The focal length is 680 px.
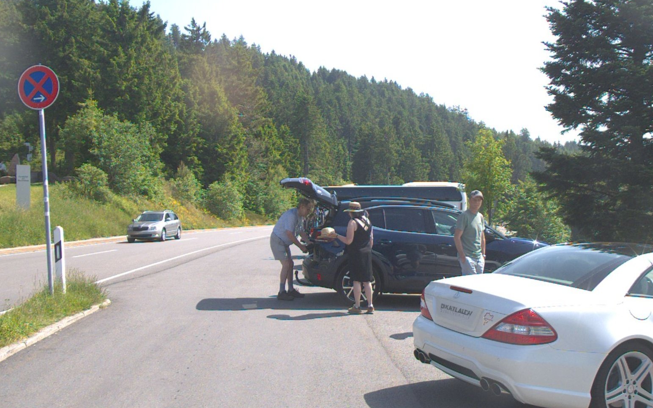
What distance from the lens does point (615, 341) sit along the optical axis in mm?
4804

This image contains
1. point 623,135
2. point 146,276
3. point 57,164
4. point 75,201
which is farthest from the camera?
point 57,164

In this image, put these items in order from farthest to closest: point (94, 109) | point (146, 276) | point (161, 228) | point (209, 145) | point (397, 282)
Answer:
point (209, 145), point (94, 109), point (161, 228), point (146, 276), point (397, 282)

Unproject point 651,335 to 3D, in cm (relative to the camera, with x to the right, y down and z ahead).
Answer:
(234, 90, 490)

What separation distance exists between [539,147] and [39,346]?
56.2ft

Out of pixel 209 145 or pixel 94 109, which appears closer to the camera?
pixel 94 109

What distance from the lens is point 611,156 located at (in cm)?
1798

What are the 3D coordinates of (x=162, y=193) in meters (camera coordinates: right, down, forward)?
(-14.88, -0.88, 62.25)

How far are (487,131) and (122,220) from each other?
92.2ft

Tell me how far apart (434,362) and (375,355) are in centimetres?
171

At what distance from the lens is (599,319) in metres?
4.82

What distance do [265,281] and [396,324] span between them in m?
5.32

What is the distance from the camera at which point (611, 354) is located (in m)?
4.76

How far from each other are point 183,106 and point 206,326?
7016 centimetres

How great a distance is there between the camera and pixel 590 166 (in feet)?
62.4

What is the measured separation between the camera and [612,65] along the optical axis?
17915mm

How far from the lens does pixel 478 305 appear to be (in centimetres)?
512

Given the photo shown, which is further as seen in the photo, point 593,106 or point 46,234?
point 46,234

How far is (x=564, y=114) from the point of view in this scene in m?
20.0

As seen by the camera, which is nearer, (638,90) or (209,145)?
(638,90)

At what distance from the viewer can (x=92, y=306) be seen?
9784mm

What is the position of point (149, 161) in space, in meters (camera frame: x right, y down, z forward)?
(-15.30, -3.52, 59.27)

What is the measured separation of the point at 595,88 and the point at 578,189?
9.07 feet
